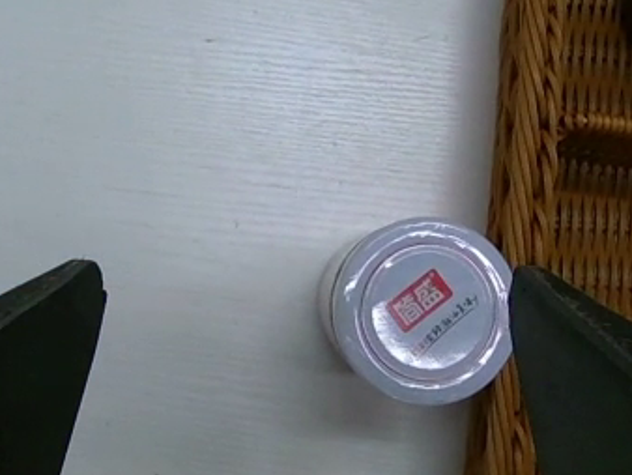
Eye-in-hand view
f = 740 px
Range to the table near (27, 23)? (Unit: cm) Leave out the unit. 33.1
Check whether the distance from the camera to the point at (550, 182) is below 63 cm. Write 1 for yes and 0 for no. 1
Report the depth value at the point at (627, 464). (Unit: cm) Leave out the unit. 9.1
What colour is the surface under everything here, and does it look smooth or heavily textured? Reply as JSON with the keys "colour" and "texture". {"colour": "white", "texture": "mostly smooth with faint grain lines"}
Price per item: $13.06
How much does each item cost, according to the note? Each item costs $13.06.
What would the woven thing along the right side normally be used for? It would normally be used for holding or storing things.
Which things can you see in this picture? I can see a round container with a silvery lid, a brown woven basket, a pale surface and two dark gripper fingers.
